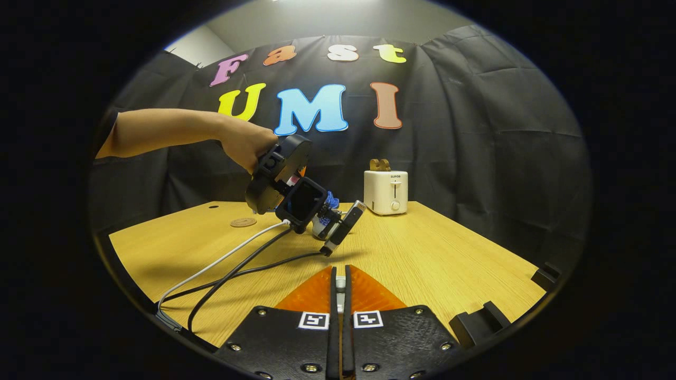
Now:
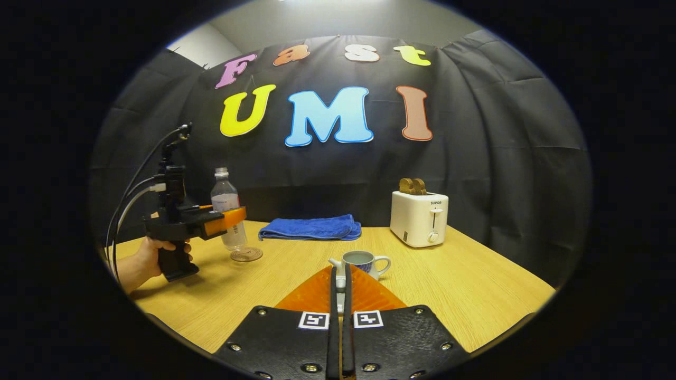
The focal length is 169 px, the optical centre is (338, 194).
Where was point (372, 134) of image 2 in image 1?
[347, 124]
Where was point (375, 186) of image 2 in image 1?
[351, 168]
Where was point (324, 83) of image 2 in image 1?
[308, 81]
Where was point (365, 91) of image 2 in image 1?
[343, 87]
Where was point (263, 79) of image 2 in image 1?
[255, 77]
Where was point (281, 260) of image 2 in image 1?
[271, 224]
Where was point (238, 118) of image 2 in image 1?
[233, 113]
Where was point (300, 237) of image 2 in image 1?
hidden
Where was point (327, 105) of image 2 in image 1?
[310, 101]
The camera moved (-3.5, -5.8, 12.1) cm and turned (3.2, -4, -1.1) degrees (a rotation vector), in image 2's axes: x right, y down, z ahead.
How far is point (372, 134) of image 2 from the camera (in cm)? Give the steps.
In image 1: (347, 124)
Lens distortion: too large to triangulate
Depth by eye ≈ 62.2 cm
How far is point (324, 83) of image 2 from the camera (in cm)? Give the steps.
In image 1: (308, 81)
Lens distortion: too large to triangulate
Depth by eye ≈ 61.4 cm
